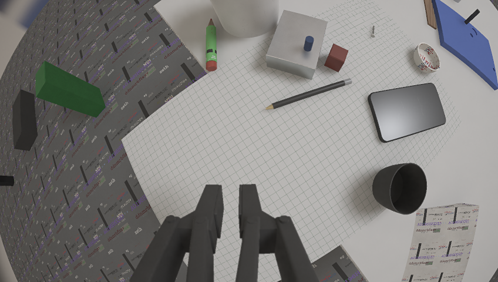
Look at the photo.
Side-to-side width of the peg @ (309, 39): 11 millimetres
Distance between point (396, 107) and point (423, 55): 139 millimetres
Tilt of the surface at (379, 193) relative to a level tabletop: 86 deg
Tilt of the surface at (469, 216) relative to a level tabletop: 21 deg
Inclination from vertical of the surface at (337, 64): 0 deg
